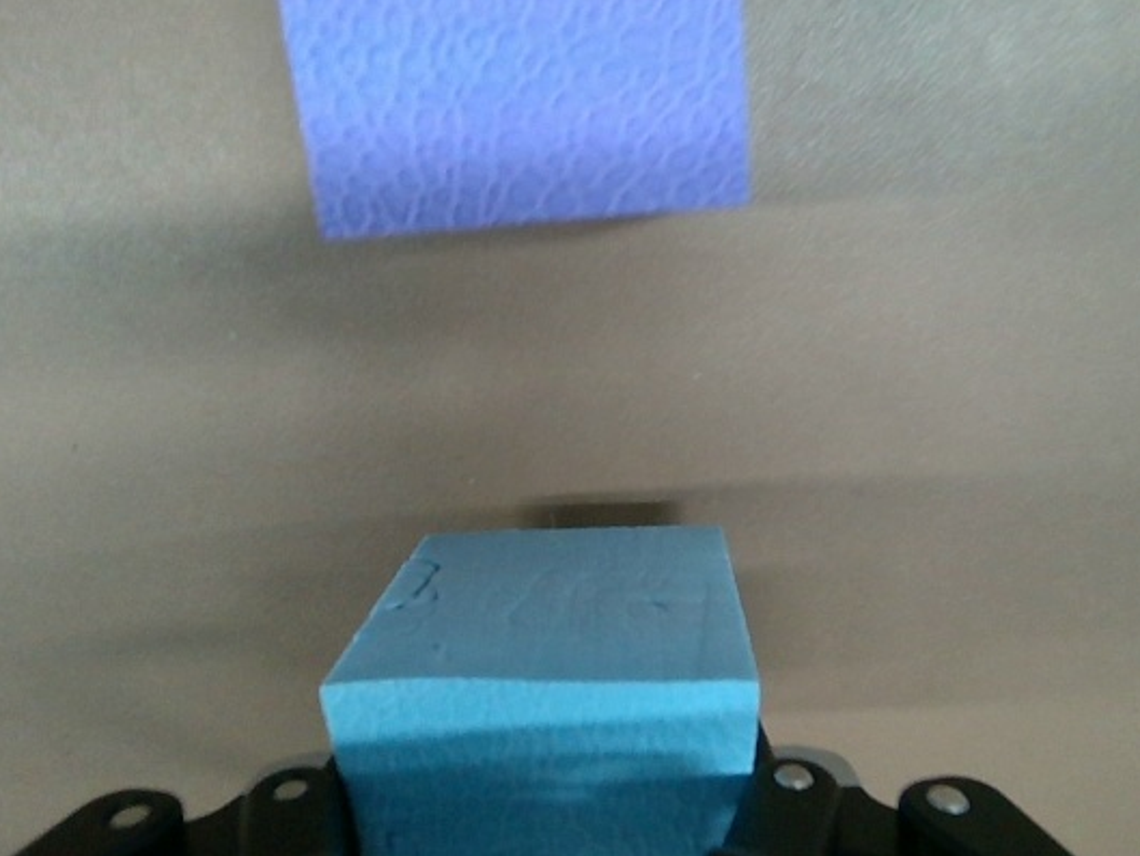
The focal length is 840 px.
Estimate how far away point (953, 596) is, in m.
0.191
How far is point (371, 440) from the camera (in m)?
0.184
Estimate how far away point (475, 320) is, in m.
0.176
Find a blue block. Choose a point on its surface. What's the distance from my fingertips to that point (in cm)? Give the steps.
Where the fingertips would meet: pixel (568, 717), depth ≈ 16.4 cm
Blue block: pixel (539, 706), depth ≈ 11.2 cm
Ahead = object depth − fingertip depth = 11.2 − 16.4 = -5.2 cm
Right of the fingertips ≈ 0.0 cm
Down from the fingertips ≈ -2.0 cm
Distance = √(ahead² + right² + down²) = √((-5.2)² + 0.0² + (-2.0)²) = 5.6 cm
